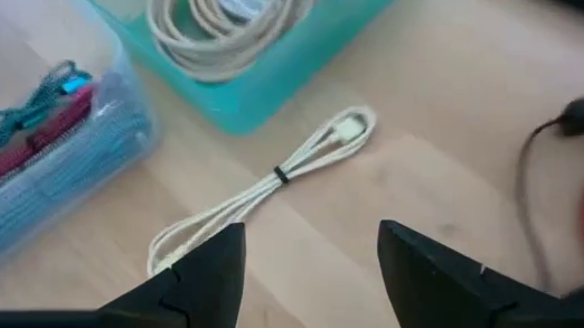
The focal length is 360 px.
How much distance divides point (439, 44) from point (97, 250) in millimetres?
298

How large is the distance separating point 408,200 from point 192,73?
0.179 metres

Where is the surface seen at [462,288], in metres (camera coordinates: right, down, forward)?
(0.031, 0.023, 0.066)

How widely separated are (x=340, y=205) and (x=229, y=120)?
9.2 centimetres

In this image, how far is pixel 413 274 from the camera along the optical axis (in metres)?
0.084

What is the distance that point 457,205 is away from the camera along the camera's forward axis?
0.771 ft

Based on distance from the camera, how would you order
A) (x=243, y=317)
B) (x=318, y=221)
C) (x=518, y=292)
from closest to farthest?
(x=518, y=292) < (x=243, y=317) < (x=318, y=221)

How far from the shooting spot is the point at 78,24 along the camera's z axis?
1.116 feet

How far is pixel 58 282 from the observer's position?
0.746 ft

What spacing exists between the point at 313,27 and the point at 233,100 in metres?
0.067

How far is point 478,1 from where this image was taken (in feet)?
1.030

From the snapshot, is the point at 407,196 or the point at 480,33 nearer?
the point at 407,196

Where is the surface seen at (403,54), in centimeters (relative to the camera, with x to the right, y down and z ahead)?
(8.8, -8.7, 29.4)

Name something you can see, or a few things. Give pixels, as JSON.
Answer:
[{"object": "thin white USB cable", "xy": [276, 176]}]

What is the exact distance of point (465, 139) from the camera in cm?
25.6

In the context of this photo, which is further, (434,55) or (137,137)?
(434,55)

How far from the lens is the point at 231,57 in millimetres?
265

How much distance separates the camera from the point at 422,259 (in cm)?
7.9
